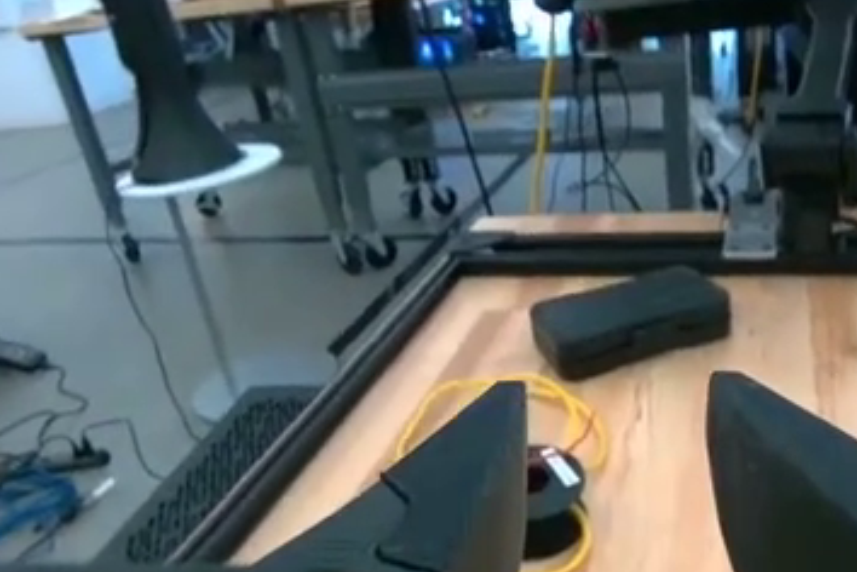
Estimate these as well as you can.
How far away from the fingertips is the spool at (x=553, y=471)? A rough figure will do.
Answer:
~39 cm.
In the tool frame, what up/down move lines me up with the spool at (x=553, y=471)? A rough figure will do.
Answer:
22 cm down.
